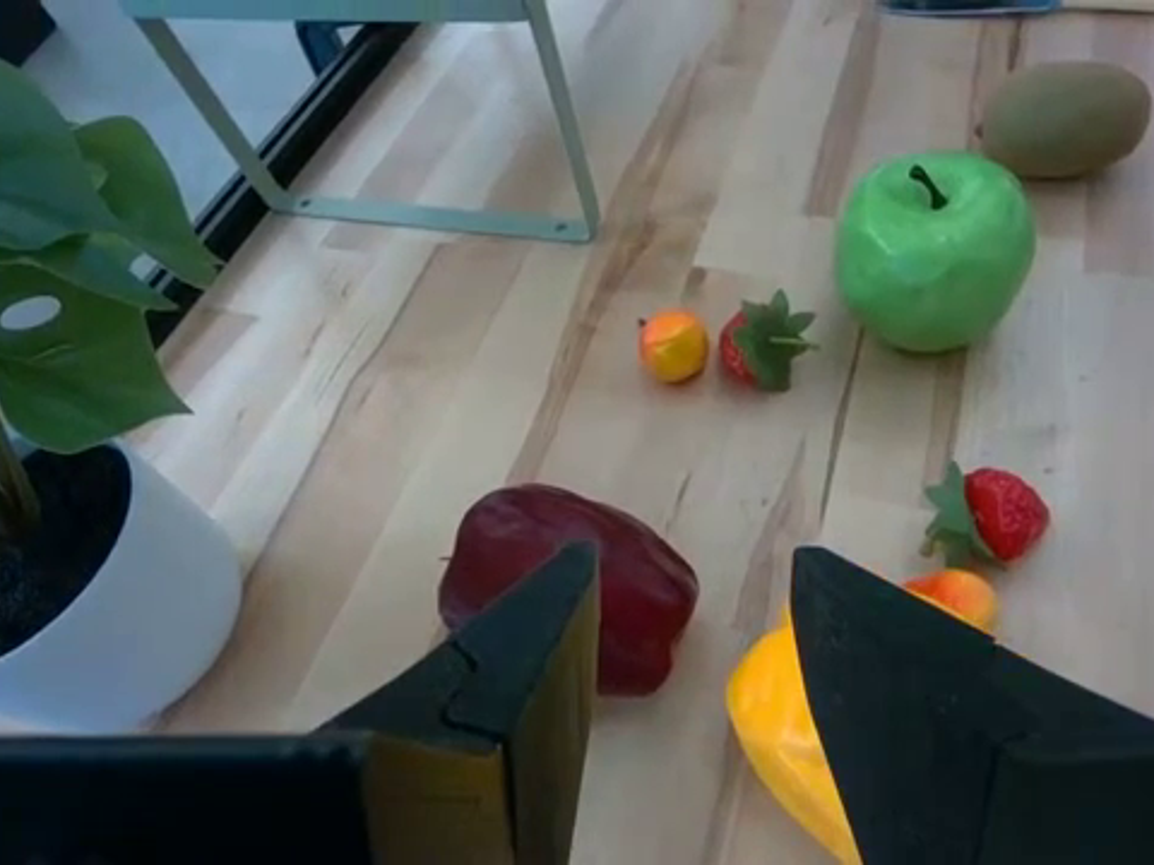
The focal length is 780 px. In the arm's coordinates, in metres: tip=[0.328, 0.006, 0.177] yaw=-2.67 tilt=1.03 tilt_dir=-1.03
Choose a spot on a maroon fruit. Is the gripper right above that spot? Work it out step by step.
Maroon fruit: at (638, 589)
Spot straight below the gripper: (725, 841)
Gap right in the image ≈ -0.021 m
Gap up in the image ≈ 0.061 m
Image right, in the arm's axes = (cos(yaw), sin(yaw)) = (cos(-2.67), sin(-2.67)) = (-0.891, -0.454)
Image up, in the arm's axes = (-sin(yaw), cos(yaw)) = (0.454, -0.891)
Move = gap right × image right + gap up × image up = -0.021 × (-0.891, -0.454) + 0.061 × (0.454, -0.891) = (0.046, -0.045) m
Goal = tip + move = (0.328, 0.006) + (0.046, -0.045) = (0.374, -0.039) m
Distance to move = √(0.046² + (-0.045)²) = 0.064 m
Lined up (within 0.02 m)? 0.064 ≥ 0.02, so no
